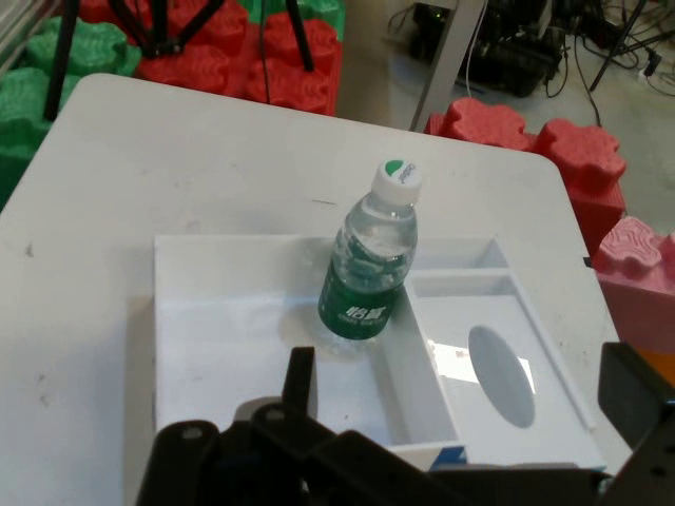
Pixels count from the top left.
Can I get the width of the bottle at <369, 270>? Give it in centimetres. About 6.0 centimetres.
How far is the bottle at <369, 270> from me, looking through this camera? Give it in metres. About 0.458 metres.
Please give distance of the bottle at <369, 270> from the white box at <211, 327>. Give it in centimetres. About 16.2 centimetres.
